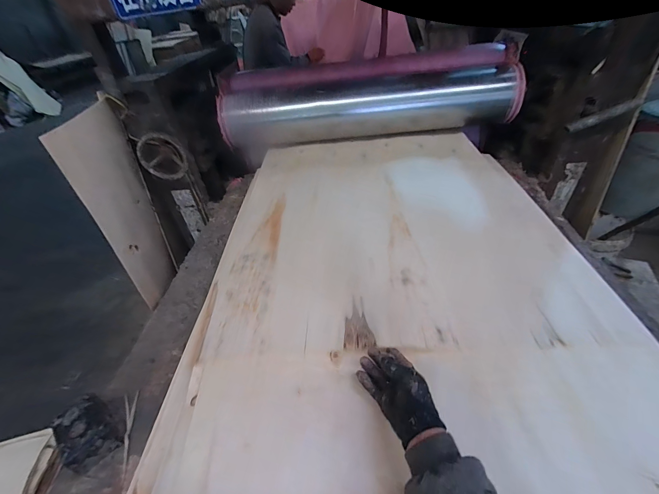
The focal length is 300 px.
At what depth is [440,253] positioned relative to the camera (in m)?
0.75

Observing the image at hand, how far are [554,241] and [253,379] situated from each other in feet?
2.46

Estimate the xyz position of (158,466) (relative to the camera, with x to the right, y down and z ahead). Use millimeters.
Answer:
(-276, 355, 489)

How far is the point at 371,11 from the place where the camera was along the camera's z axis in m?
2.28

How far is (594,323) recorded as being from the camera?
22.92 inches

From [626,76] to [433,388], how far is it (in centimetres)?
117.1

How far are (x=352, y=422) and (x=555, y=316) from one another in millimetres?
448

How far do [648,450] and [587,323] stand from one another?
211 millimetres

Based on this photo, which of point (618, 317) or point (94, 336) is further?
point (94, 336)

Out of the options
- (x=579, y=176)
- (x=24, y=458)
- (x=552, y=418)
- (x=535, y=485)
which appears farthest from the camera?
(x=579, y=176)

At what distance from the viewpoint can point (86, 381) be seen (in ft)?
5.24

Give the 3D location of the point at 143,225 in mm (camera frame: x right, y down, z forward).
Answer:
(-751, -87, 1223)

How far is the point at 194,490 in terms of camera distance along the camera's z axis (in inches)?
17.09

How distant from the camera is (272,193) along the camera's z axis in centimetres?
102.4

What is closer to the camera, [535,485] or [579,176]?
[535,485]

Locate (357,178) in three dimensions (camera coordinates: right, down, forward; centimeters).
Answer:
(9.5, -23.5, 103.9)

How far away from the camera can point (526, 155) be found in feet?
4.50

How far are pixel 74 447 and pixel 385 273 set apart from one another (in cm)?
64.6

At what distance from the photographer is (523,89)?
114.6 cm

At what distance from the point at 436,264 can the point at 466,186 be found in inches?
15.00

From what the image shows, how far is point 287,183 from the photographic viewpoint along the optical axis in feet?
3.54

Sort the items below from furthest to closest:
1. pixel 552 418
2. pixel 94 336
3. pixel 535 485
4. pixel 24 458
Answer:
1. pixel 94 336
2. pixel 24 458
3. pixel 552 418
4. pixel 535 485
